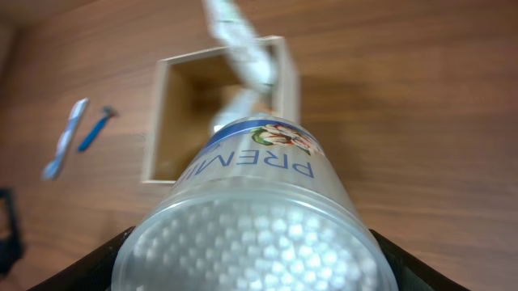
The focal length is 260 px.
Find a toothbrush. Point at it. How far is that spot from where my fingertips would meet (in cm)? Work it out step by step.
Where the fingertips would meet: pixel (255, 241), depth ≈ 9.5 cm
Toothbrush: pixel (51, 170), depth ≈ 58.5 cm
Ahead = object depth - fingertip depth = 58.5 - 9.5 = 49.0 cm
Right of the fingertips ≈ -46.2 cm
Down from the fingertips ≈ 2.4 cm
Distance = √(ahead² + right² + down²) = √(49.0² + (-46.2)² + 2.4²) = 67.4 cm
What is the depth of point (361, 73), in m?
0.386
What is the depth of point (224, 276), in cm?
7.5
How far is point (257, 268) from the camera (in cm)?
7.3
